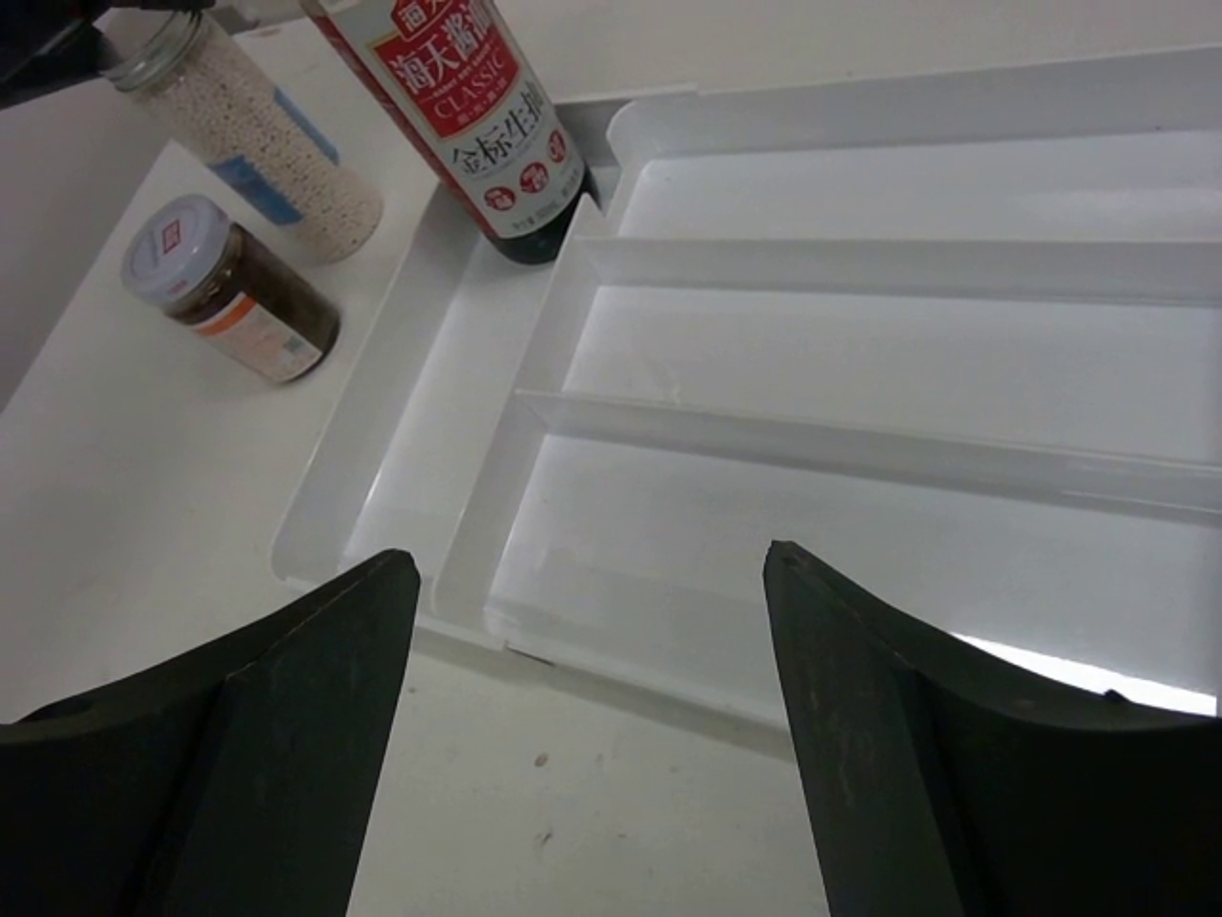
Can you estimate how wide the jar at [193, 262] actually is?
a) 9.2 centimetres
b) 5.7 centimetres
b)
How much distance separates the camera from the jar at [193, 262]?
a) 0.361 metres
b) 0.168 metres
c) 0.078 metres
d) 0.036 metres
a)
